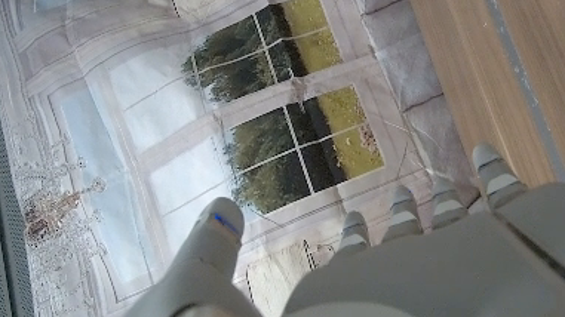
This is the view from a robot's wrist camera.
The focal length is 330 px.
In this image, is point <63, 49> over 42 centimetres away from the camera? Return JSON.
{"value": true}
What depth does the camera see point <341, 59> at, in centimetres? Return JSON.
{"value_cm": 58.1}
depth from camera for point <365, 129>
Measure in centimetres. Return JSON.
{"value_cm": 53.8}
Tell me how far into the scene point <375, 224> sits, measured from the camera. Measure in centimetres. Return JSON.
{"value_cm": 49.9}
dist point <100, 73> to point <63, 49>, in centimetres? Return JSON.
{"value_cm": 10.0}
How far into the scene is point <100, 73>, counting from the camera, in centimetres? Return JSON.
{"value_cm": 69.9}
